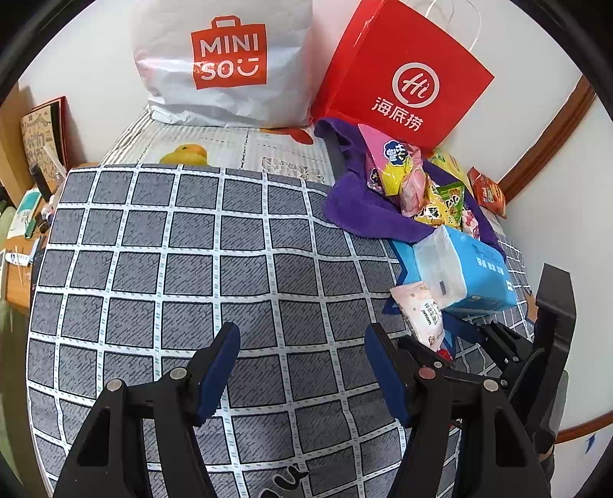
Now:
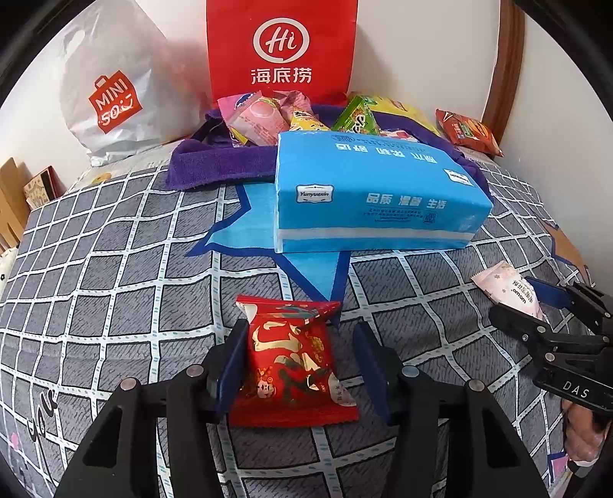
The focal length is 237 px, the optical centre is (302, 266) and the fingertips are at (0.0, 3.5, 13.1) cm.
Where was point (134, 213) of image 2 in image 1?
[309, 247]
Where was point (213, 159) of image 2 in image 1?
[393, 222]
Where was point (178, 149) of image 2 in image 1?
[357, 193]
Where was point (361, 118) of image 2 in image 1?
[456, 198]
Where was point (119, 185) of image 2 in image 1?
[255, 188]
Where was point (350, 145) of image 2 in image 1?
[480, 259]
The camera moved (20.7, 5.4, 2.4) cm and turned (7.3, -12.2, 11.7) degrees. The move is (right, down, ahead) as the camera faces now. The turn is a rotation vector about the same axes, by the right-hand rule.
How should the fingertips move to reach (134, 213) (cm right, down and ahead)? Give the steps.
Same point in image 1: (309, 247)
Lens distortion: too large to triangulate
Depth by eye ≈ 17.7 cm
Right of the camera ≈ -15.8 cm
Down from the camera ≈ -4.9 cm
From the fingertips = (right, down, depth) - fingertips = (-15.8, -4.9, 17.7) - (0.0, 3.5, 13.1) = (-15.8, -8.4, 4.6) cm
Between the fingers? no
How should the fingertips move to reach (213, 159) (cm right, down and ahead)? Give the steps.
Same point in image 1: (393, 222)
Lens distortion: too large to triangulate
Depth by eye ≈ 18.1 cm
Right of the camera ≈ -7.7 cm
Down from the camera ≈ -9.3 cm
From the fingertips = (right, down, depth) - fingertips = (-7.7, -9.3, 18.1) - (0.0, 3.5, 13.1) = (-7.7, -12.8, 5.0) cm
Between the fingers? no
